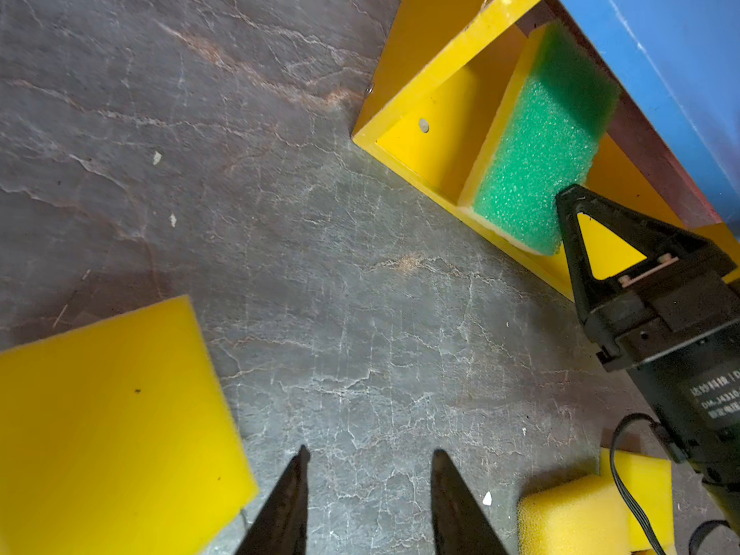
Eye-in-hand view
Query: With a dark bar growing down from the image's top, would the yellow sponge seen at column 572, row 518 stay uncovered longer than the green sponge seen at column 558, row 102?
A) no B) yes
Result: B
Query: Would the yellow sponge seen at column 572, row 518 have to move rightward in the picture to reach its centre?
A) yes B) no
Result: B
